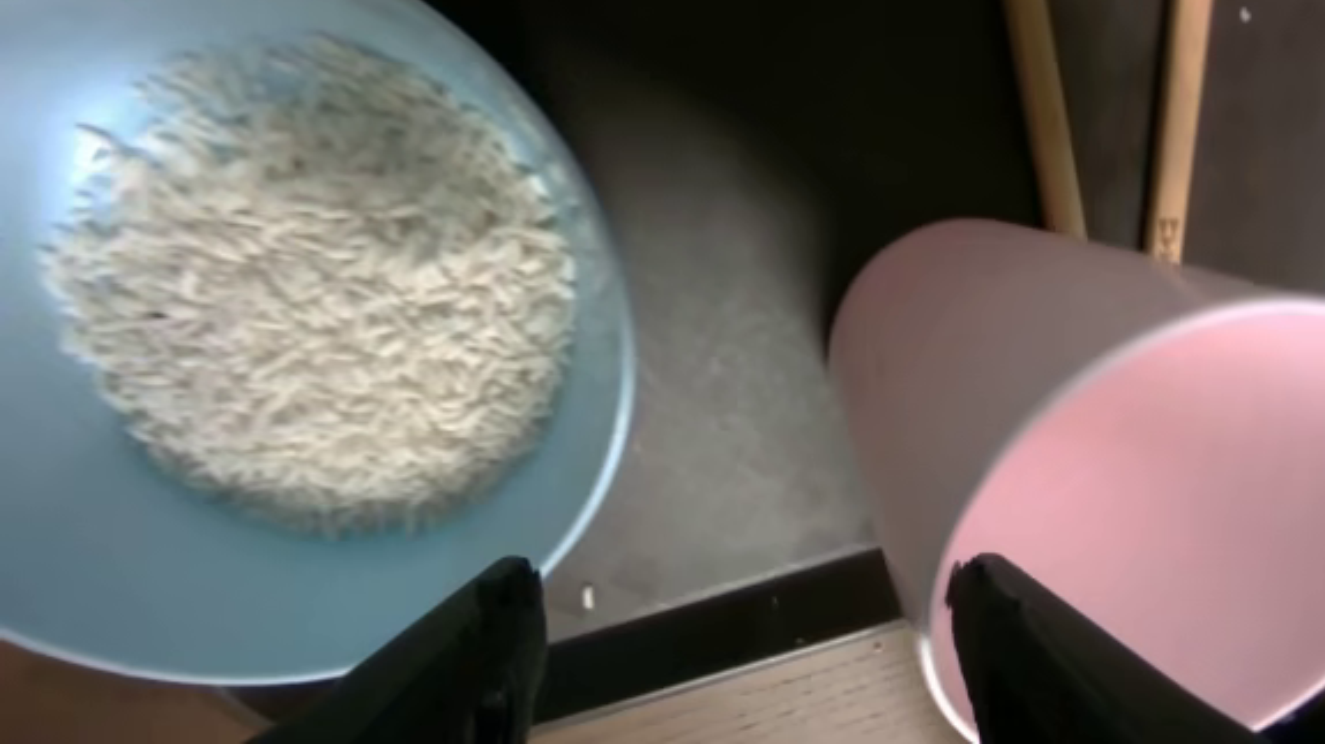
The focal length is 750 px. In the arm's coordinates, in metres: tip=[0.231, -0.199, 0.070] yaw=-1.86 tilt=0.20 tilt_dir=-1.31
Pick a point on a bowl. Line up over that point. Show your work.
Bowl: pixel (167, 590)
Spot straight below the gripper: (678, 363)
Offset right in the image ≈ -0.095 m
Offset up in the image ≈ -0.025 m
Image right, in the arm's axes = (cos(yaw), sin(yaw)) = (cos(-1.86), sin(-1.86)) = (-0.285, -0.958)
Image up, in the arm's axes = (-sin(yaw), cos(yaw)) = (0.958, -0.285)
Move = offset right × image right + offset up × image up = -0.095 × (-0.285, -0.958) + (-0.025) × (0.958, -0.285) = (0.003, 0.098) m
Goal = tip + move = (0.231, -0.199) + (0.003, 0.098) = (0.234, -0.101) m
Distance to move = √(0.003² + 0.098²) = 0.098 m
Lined up to begin with (within 0.02 m)? 0.098 ≥ 0.02, so no
